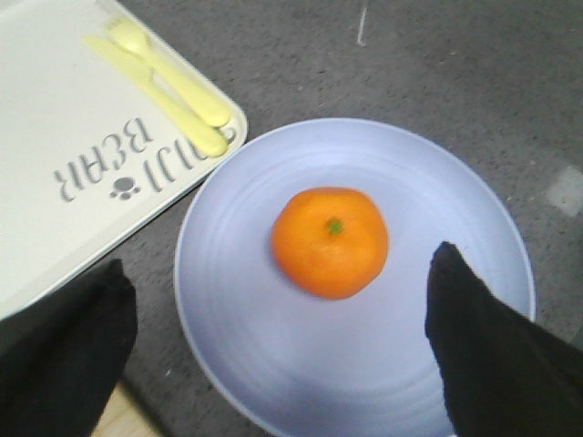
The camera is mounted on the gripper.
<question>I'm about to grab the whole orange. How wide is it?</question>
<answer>2.8 inches</answer>
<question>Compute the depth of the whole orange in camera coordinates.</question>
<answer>10.1 inches</answer>
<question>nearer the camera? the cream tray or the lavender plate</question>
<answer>The lavender plate</answer>
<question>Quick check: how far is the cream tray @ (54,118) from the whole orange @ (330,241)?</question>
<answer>9.8 inches</answer>
